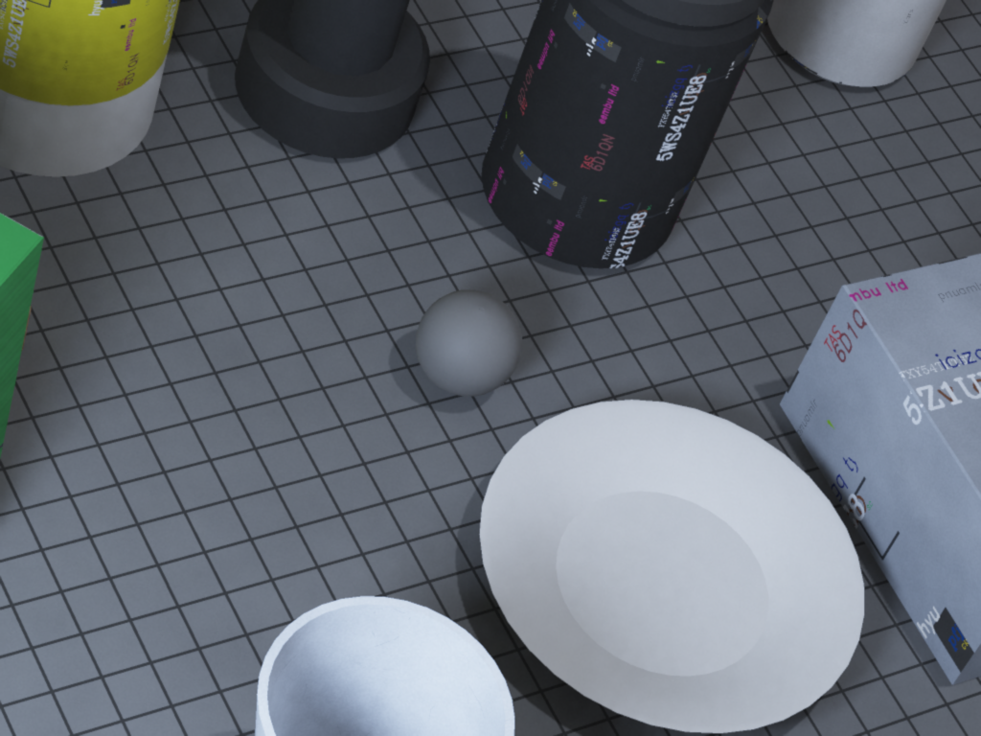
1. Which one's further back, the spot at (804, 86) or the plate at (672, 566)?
The spot at (804, 86)
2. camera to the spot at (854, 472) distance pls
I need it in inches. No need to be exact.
43 in
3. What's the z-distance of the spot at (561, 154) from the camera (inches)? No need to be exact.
43 in
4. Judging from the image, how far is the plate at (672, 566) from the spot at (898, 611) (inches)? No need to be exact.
3 in
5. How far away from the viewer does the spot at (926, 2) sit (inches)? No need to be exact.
48 in
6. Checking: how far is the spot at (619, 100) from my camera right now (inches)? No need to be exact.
42 in
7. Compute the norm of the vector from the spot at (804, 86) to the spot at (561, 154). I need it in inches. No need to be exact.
7 in
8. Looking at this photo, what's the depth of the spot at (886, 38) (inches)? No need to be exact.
48 in
